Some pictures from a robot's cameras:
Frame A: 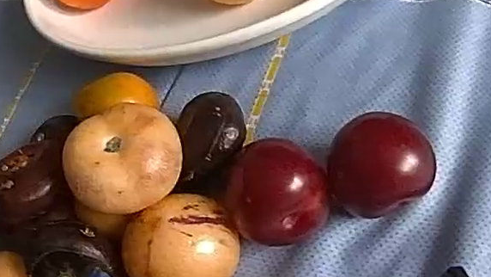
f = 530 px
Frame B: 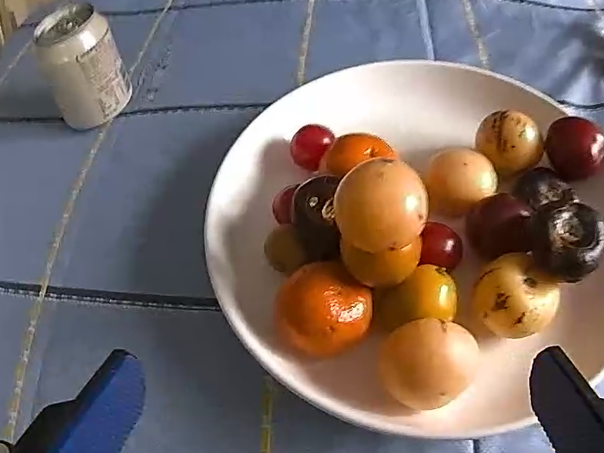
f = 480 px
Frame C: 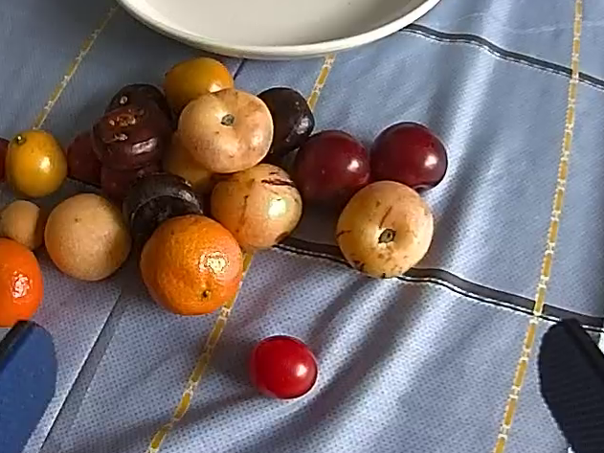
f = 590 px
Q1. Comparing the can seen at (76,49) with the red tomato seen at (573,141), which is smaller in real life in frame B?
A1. the red tomato

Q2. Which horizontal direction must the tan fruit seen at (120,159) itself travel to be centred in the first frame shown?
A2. right

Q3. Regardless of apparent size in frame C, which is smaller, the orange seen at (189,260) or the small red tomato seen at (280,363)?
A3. the small red tomato

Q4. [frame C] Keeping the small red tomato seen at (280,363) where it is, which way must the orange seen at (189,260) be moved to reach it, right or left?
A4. right

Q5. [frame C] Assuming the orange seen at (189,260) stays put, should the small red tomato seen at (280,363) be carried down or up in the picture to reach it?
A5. up

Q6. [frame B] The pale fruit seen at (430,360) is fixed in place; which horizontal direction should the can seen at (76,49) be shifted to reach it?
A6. right

